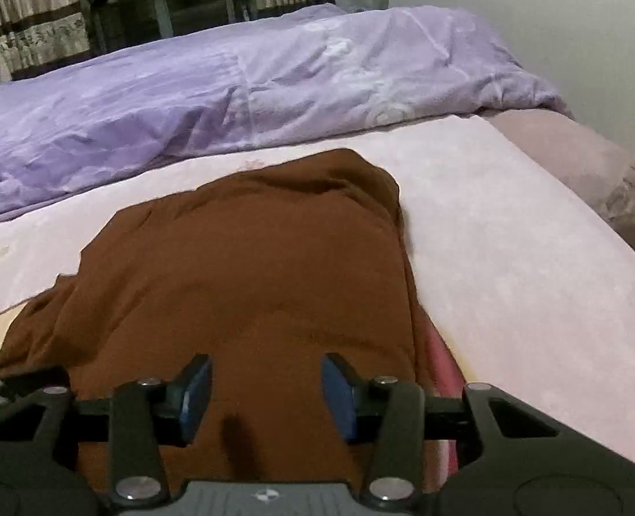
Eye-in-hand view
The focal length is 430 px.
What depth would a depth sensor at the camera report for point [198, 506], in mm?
~51 mm

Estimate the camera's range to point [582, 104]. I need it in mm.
~1110 mm

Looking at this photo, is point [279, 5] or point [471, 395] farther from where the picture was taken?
Point [279, 5]

